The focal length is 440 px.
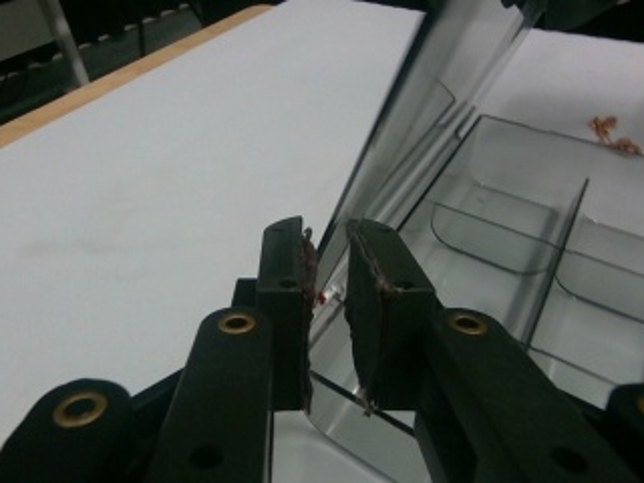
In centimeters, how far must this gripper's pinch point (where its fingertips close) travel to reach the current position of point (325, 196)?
15.7

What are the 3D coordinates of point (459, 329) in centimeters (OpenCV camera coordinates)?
(2.2, 1.4, 7.3)

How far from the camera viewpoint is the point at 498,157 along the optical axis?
25.3 centimetres

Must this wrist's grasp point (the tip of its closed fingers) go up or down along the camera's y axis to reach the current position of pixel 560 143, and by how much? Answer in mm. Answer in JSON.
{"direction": "up", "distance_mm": 57}

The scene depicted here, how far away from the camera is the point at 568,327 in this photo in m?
0.20

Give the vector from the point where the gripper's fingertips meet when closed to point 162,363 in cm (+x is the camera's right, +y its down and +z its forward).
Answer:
(-7.1, 4.6, 7.3)

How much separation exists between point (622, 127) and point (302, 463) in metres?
0.31

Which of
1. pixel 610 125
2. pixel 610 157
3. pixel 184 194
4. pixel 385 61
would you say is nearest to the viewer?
pixel 610 157

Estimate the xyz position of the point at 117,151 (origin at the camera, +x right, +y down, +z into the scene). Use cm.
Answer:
(-14.8, -6.5, 30.4)

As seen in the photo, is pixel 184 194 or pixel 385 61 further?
pixel 385 61

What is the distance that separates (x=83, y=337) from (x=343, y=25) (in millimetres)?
414

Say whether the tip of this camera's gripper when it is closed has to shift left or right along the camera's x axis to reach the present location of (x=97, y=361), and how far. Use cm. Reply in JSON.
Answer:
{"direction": "left", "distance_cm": 10.0}

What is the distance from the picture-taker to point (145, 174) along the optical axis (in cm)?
28.5

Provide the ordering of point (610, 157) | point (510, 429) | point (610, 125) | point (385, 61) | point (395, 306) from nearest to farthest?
1. point (510, 429)
2. point (395, 306)
3. point (610, 157)
4. point (610, 125)
5. point (385, 61)

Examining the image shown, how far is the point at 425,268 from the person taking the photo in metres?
0.22

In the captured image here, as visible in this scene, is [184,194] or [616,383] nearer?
[616,383]

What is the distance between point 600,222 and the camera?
249mm

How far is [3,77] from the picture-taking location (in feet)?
5.63

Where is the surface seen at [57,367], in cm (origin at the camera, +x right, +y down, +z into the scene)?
(-11.8, 5.6, 18.4)

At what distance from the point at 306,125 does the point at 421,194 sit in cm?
15.2

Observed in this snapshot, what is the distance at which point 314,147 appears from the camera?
1.000 ft

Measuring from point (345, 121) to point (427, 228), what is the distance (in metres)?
0.14

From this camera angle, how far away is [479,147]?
255 millimetres

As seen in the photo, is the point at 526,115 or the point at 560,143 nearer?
the point at 560,143

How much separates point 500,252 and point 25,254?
0.848 ft

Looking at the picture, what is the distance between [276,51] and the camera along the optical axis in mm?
425

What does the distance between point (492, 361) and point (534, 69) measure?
1.290 ft
